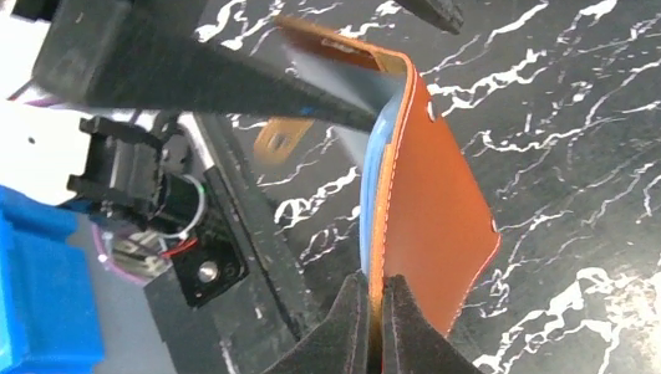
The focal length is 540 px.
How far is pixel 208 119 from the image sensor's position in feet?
1.950

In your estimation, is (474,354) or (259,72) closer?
(259,72)

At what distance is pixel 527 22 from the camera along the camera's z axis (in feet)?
1.540

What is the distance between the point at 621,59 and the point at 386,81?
34.6 centimetres

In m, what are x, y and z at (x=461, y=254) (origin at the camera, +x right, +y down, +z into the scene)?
(0.046, 0.024, 0.186)

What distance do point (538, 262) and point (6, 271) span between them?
0.452 m

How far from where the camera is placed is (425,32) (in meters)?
0.512

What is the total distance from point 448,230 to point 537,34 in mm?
352

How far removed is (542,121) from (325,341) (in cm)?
39.4

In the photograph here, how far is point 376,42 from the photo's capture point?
53.3 cm

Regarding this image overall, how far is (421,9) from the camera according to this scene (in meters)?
0.181

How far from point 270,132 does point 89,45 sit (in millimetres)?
444

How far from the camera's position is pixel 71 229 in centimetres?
61.5

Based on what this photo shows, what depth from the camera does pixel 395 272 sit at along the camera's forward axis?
14.9cm

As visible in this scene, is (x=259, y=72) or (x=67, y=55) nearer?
(x=67, y=55)

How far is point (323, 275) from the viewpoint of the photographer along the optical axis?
0.480m

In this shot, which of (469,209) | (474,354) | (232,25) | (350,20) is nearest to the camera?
(469,209)

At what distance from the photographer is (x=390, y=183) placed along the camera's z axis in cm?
13.6

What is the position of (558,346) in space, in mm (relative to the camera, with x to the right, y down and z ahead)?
(169, 118, 378)

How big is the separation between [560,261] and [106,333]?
44.6 cm

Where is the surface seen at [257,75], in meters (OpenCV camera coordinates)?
(-0.019, -0.029, 0.145)

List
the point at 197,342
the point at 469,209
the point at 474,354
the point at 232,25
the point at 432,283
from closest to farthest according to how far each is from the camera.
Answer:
the point at 432,283
the point at 469,209
the point at 474,354
the point at 197,342
the point at 232,25
